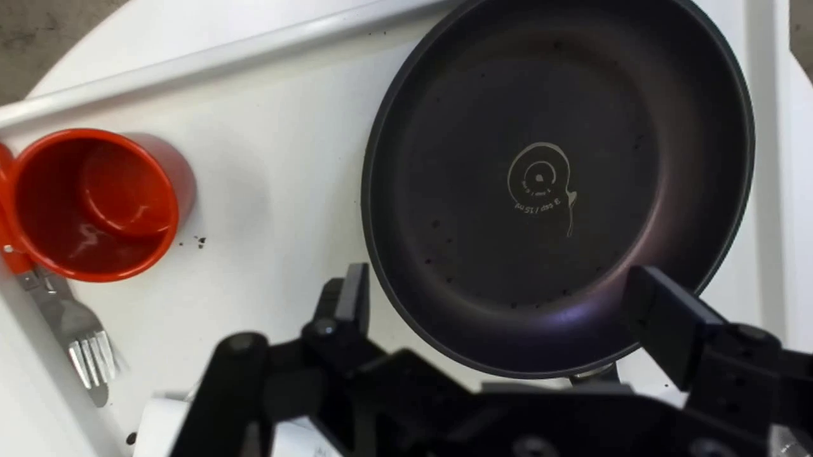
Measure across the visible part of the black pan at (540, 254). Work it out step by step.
Actual size ≈ 25.0 cm
Opposite edges: (362, 189), (749, 189)
Apparent size = 749 − 362 = 387 px
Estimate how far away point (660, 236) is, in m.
0.37
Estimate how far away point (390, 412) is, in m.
0.09
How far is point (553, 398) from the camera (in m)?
0.10
